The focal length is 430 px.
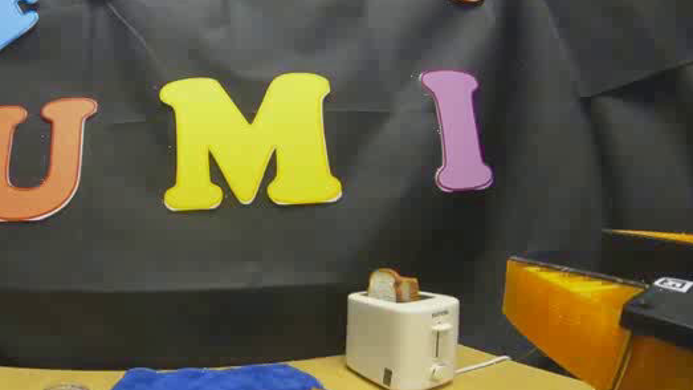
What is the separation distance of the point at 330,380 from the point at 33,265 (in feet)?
1.947

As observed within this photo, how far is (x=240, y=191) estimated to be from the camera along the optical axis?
776 mm

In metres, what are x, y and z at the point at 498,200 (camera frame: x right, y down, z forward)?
(0.364, 0.009, 0.954)

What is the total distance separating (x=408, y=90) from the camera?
3.082 feet

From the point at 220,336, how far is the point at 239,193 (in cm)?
30.8

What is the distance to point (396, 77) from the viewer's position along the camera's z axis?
3.082 feet

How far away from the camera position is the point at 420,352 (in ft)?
1.904

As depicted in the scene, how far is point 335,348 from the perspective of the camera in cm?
80.1

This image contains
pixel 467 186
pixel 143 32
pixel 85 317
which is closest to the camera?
pixel 85 317

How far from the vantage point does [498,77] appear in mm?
1014

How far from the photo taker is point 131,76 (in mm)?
748

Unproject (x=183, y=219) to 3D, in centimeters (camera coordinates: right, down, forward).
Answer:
(-29.5, 5.0, 72.8)

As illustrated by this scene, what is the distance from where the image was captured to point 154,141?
73.6 centimetres

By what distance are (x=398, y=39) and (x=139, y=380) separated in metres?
0.970

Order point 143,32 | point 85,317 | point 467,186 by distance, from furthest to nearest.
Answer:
point 467,186 > point 143,32 > point 85,317

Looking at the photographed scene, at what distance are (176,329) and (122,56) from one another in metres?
0.643

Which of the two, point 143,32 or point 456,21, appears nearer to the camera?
point 143,32

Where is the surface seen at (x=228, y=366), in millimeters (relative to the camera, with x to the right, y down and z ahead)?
(-203, 367, 713)

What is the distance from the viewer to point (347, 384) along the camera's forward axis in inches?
25.06

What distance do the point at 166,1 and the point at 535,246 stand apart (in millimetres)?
1019

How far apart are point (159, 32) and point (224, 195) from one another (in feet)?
1.417

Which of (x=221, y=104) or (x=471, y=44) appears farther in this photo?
(x=471, y=44)

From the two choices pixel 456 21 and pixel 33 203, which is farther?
pixel 456 21
